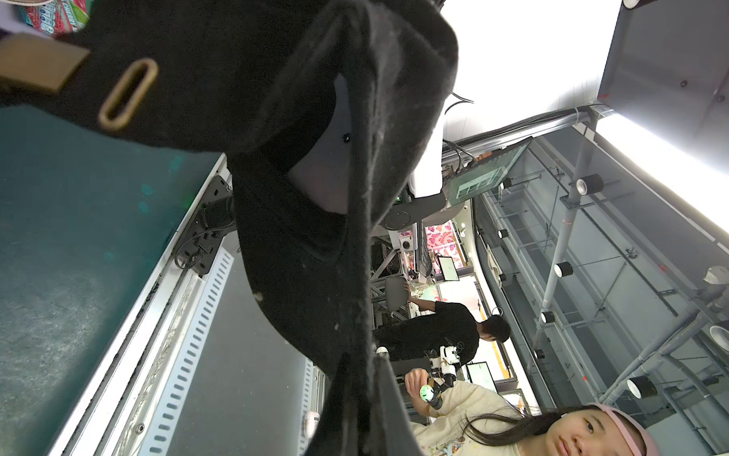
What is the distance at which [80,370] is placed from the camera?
293mm

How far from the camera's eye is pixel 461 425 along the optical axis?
3.223ft

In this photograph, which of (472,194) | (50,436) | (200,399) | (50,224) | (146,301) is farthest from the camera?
(472,194)

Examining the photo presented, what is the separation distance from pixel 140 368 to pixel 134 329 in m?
0.048

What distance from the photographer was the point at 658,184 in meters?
0.510

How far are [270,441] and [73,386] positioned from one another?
1.209ft

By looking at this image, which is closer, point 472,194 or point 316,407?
point 316,407

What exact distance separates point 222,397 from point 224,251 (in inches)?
9.44

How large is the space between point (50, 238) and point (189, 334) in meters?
0.206

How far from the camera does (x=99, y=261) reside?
0.329 metres

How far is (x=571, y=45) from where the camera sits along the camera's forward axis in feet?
2.017

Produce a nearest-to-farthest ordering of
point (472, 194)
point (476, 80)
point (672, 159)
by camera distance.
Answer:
point (672, 159) → point (476, 80) → point (472, 194)

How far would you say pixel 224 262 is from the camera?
0.527 metres

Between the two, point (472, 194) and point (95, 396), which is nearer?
point (95, 396)

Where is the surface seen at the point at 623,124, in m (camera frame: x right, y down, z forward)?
(0.605, -0.227, 0.614)

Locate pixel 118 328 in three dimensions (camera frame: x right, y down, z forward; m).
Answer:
(-0.306, 0.117, 0.336)

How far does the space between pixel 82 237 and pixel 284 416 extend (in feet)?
1.609

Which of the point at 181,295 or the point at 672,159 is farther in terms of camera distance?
the point at 672,159

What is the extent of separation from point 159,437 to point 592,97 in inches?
43.71

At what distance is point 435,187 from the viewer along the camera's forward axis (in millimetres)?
494

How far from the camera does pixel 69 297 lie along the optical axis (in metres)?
0.296

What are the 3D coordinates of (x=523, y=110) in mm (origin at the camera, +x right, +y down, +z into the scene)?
(434, -301, 718)

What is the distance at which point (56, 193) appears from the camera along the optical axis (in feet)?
0.996
